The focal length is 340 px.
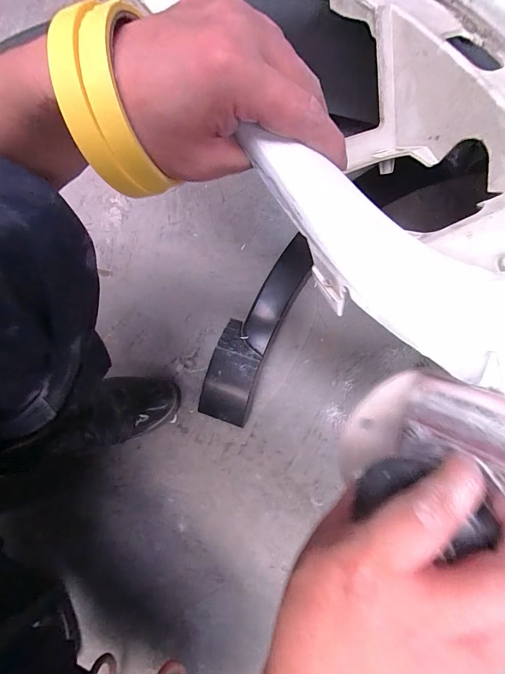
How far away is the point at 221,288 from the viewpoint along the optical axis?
0.552 metres

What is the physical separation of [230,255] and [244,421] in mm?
268

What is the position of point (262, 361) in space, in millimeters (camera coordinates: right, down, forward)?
(13, 33, 473)

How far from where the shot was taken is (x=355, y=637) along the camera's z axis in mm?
140

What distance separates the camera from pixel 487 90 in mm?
242

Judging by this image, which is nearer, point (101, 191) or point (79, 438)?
point (79, 438)

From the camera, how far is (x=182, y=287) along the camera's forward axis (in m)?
0.567

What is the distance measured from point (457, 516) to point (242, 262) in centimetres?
47.5

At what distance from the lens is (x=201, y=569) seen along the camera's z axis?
1.621 ft

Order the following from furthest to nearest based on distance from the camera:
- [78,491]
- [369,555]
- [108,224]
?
[108,224], [78,491], [369,555]

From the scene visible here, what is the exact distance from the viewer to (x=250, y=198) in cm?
59.0

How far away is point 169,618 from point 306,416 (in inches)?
13.77

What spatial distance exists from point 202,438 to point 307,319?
24.4 cm

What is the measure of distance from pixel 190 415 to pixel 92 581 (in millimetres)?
286

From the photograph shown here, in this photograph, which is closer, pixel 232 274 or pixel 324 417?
pixel 324 417

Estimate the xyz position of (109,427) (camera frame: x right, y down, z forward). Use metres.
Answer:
(-0.211, 0.133, 0.507)

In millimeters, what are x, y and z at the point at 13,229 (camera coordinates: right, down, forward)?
(-130, -59, 186)

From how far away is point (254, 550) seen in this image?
477 millimetres

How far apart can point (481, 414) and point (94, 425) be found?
1.560ft

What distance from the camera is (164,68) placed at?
0.151m

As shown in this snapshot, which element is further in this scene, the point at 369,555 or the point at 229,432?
the point at 229,432

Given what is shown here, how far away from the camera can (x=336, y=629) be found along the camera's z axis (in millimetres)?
145

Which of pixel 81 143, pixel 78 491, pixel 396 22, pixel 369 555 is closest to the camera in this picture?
pixel 369 555
